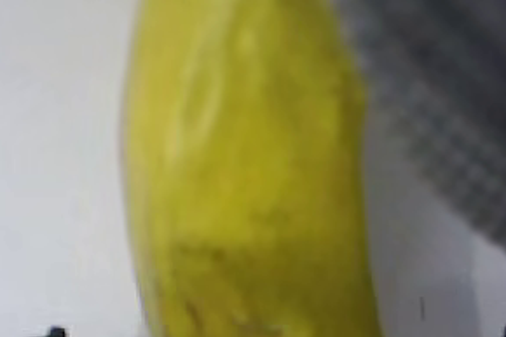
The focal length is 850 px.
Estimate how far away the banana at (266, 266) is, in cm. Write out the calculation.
Actual size ≈ 3.2 cm
Opposite edges: (144, 300), (366, 240)
Size in the image = √((366 − 144)² + (300 − 240)²) = 230 px
Distance from the camera = focal length × actual size ÷ size in the image = 850 × 3.2 ÷ 230 = 11.8 cm
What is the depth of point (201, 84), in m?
0.110
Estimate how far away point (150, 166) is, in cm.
11.3
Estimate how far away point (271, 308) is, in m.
0.116
